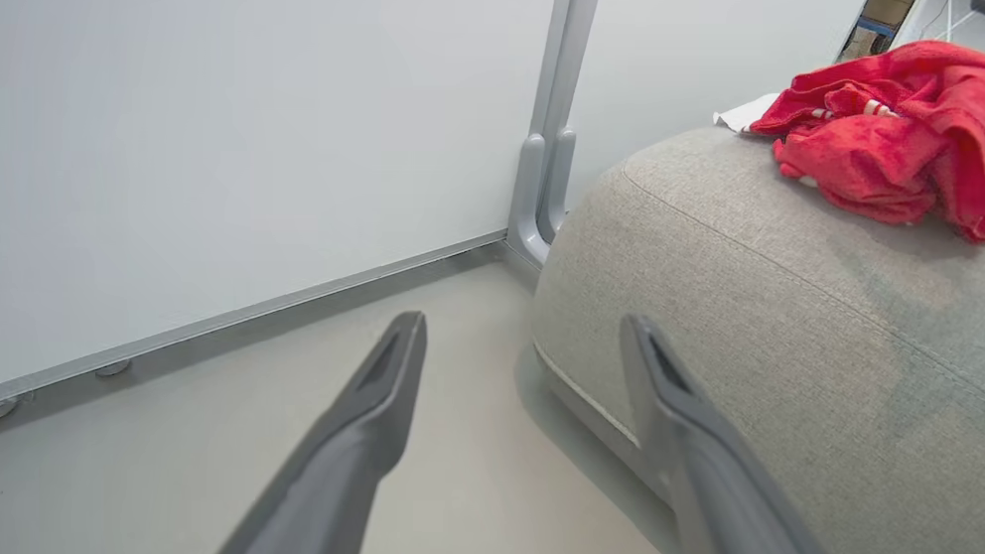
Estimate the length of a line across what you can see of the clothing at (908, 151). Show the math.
Physical size: about 14.6 cm
Endpoints: (889, 224), (938, 40)
Size in the image = sqrt((938 - 889)^2 + (224 - 40)^2) = 190 px
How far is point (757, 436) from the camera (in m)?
0.370
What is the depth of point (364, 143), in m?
0.545
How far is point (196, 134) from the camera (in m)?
0.430
